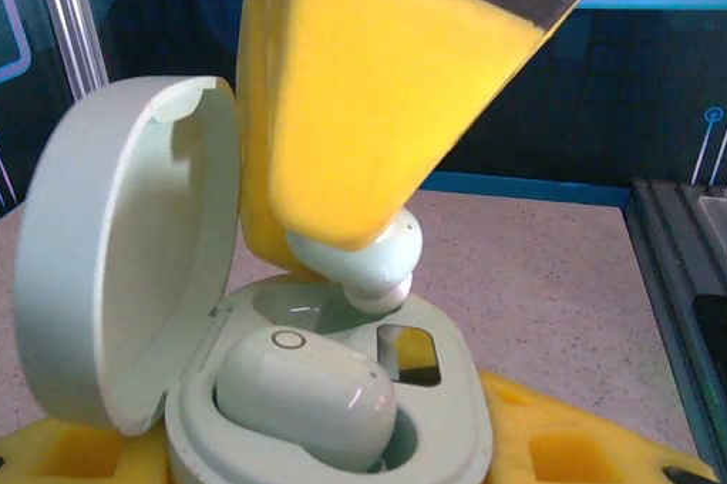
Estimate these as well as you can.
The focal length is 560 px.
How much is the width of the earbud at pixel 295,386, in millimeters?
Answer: 12 mm
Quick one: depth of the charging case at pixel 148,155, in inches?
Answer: 2.8 in
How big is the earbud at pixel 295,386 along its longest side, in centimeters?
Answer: 2.0 cm
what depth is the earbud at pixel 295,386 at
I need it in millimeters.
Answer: 58 mm
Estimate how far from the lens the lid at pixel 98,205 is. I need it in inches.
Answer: 1.9 in
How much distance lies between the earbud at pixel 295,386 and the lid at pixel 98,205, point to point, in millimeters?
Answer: 27 mm
